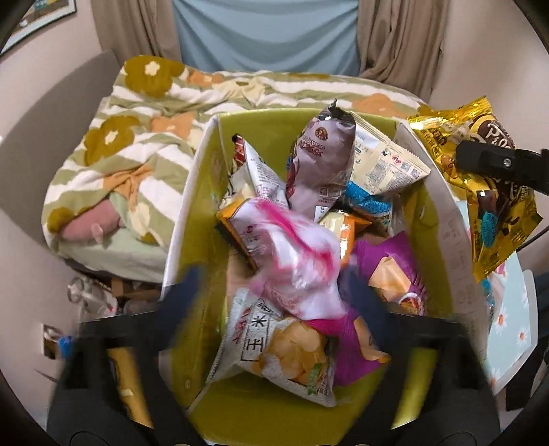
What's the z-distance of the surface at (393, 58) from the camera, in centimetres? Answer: about 86.3 centimetres
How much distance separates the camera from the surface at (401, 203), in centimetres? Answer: about 24.3 centimetres
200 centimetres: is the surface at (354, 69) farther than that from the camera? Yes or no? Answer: no
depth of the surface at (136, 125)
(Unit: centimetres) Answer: about 65.4 centimetres
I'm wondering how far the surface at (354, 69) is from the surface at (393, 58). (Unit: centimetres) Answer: about 33.1 centimetres
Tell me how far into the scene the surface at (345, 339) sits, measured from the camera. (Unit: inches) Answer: about 5.4 inches
